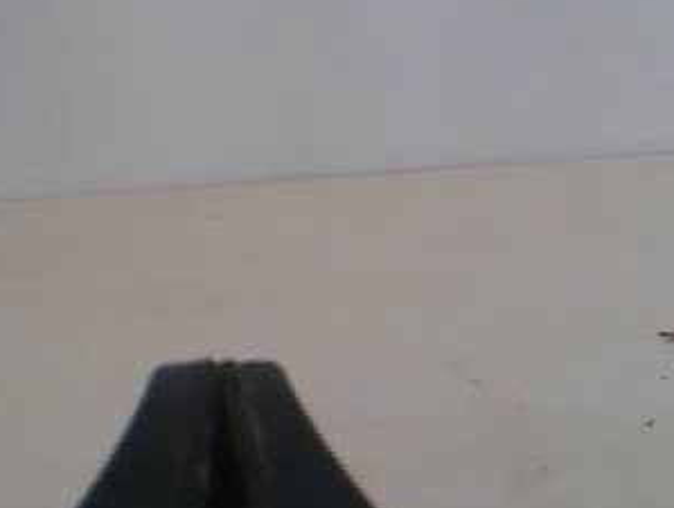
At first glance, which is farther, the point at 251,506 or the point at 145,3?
the point at 145,3

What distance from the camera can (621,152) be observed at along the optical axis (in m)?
0.72

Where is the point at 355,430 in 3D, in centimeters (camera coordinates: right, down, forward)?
(0.7, 7.4, 48.8)

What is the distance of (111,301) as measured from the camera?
1.934 ft

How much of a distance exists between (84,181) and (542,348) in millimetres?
316

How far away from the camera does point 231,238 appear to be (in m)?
0.65

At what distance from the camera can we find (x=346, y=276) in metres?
0.60

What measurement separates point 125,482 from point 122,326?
0.48 meters

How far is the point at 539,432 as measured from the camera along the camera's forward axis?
48.4 cm

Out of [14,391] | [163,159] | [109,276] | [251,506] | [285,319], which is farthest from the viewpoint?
[163,159]

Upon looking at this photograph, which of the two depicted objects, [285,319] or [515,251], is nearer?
[285,319]

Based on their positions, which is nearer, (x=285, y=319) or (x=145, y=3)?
(x=285, y=319)

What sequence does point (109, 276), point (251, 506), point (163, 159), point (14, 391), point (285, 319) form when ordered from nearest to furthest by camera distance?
1. point (251, 506)
2. point (14, 391)
3. point (285, 319)
4. point (109, 276)
5. point (163, 159)

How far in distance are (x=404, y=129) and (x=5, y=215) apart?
0.849ft

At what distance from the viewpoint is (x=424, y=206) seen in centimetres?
67.6

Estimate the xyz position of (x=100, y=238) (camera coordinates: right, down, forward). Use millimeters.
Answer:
(-141, -9, 654)

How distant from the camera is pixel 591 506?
446 millimetres

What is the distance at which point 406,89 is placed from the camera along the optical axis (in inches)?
27.16

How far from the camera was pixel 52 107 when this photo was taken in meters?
0.67

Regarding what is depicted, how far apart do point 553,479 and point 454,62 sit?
30.4cm

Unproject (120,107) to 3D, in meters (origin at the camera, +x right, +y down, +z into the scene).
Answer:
(-0.134, -0.091, 0.678)

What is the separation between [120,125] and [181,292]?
145 mm

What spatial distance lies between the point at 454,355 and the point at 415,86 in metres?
0.21
